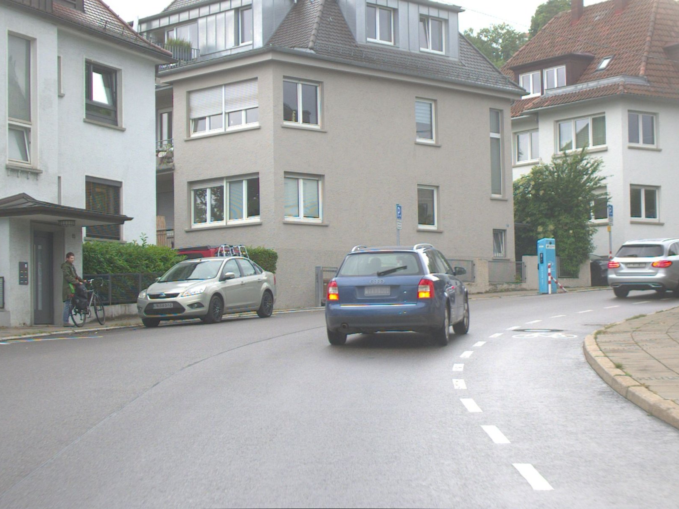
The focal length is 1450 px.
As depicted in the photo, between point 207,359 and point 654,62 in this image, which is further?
point 654,62

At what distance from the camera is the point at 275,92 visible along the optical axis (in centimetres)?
4572

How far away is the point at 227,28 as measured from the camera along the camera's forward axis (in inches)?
2007

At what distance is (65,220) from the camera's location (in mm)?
33726

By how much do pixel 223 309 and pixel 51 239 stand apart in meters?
4.88

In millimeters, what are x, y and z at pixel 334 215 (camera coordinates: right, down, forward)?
(-177, -1253, 46872)

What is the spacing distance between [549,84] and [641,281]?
1270 inches

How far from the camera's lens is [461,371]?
655 inches

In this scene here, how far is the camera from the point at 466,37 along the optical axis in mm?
52160

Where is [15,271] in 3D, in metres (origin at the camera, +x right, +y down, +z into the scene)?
(-7.20, 0.37, 32.23)

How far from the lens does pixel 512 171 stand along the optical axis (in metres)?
53.6

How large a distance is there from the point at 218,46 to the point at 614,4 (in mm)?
23748

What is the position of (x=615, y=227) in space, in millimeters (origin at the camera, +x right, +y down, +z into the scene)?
(11170, -1091, 58895)

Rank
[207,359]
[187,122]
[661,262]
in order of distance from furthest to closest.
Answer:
[187,122]
[661,262]
[207,359]

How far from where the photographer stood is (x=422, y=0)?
5050 cm

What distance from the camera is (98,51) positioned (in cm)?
3713

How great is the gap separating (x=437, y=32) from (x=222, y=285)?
22.7 metres

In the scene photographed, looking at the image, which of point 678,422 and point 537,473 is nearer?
point 537,473

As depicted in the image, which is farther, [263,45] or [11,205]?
[263,45]

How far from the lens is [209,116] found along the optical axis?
159ft

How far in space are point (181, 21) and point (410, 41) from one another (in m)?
8.42

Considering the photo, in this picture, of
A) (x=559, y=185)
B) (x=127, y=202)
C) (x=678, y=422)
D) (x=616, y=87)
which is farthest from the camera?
(x=616, y=87)

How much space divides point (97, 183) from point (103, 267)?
253 centimetres
